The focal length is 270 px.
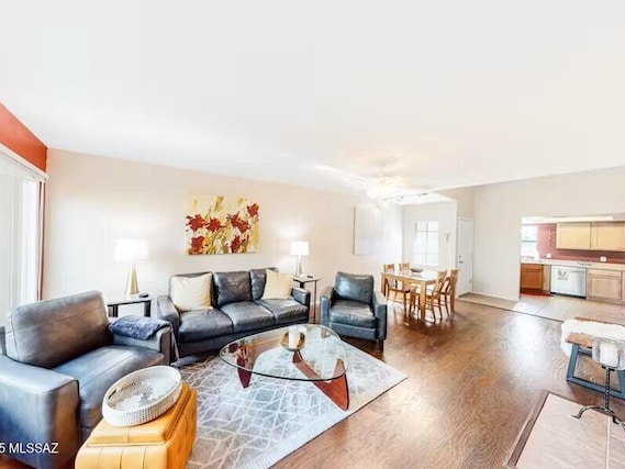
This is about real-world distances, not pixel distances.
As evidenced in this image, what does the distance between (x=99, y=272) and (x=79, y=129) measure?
171 cm

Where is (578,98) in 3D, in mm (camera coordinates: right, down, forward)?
(1683, -862, 1705)

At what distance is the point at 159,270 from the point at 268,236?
1.70 m

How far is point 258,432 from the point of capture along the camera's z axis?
1.98 meters

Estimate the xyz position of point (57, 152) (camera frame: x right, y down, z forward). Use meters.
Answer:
(-2.84, -0.92, 3.07)

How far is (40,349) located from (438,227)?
6.94 meters

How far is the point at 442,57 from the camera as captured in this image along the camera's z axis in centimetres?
137

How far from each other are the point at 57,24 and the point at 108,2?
0.35 m

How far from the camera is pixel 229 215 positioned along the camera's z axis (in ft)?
13.9

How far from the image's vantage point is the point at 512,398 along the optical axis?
8.11ft

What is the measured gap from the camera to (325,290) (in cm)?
403

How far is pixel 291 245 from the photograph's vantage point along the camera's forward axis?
4774 millimetres

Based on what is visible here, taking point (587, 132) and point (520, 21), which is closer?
point (520, 21)

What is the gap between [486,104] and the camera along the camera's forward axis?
72.3 inches

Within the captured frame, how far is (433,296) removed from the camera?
4.84 meters

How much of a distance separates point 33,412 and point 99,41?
201 centimetres

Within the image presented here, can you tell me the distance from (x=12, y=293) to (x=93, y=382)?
1.78 metres

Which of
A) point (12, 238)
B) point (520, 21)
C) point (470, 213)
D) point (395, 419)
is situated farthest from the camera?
point (470, 213)

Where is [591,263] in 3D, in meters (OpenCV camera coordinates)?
(6.68, 0.68, 6.44)

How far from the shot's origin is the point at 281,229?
486 cm

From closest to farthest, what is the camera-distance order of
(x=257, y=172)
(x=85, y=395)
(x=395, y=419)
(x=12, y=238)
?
(x=85, y=395), (x=395, y=419), (x=12, y=238), (x=257, y=172)

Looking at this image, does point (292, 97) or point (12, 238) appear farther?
point (12, 238)

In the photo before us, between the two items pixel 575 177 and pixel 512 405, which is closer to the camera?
pixel 512 405
